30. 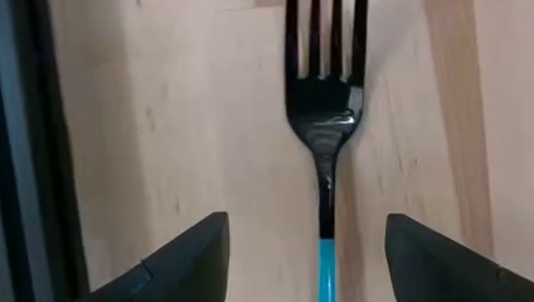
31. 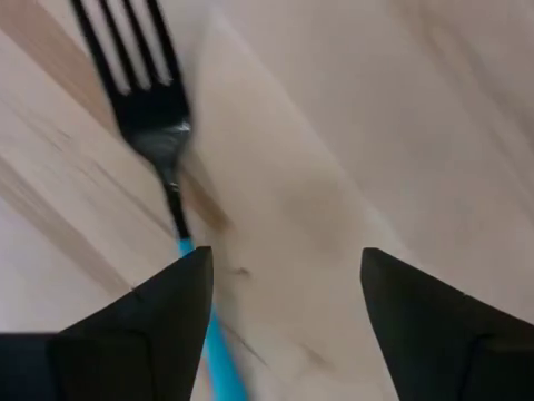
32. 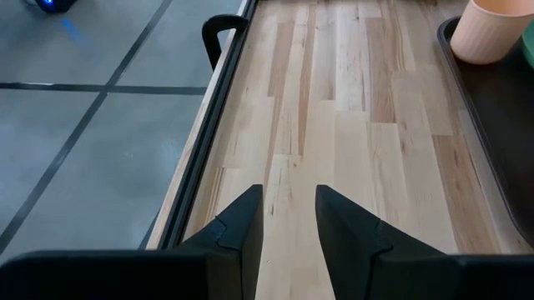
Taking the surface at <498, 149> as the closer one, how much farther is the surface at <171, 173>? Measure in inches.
The distance from the camera to the surface at <171, 173> exceeds that to the surface at <498, 149> by 44.3 inches.
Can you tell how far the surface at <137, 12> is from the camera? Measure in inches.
The range from the camera to the surface at <137, 12> is 105.6 inches.
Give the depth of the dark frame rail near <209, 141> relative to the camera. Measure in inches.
The camera is separated from the dark frame rail near <209, 141> by 16.3 inches.
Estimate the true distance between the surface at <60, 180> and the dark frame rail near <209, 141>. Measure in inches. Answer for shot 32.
The dark frame rail near <209, 141> lies at a distance from the surface at <60, 180> of about 63.3 inches.
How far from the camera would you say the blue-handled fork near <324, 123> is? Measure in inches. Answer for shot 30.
In camera coordinates, the blue-handled fork near <324, 123> has a depth of 5.1 inches.
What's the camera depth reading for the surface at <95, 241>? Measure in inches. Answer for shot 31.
The surface at <95, 241> is at a depth of 5.0 inches.
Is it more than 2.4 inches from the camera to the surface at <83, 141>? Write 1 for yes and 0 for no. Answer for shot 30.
1
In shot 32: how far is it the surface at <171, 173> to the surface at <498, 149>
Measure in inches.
The distance of the surface at <171, 173> from the surface at <498, 149> is about 55.4 inches.
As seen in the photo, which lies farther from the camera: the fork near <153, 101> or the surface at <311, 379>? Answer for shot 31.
From the camera's viewpoint, the farther of the fork near <153, 101> and the surface at <311, 379> is the surface at <311, 379>.
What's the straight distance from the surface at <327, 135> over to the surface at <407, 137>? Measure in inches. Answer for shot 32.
Taking depth into account, the surface at <327, 135> and the surface at <407, 137> are 4.5 inches apart.
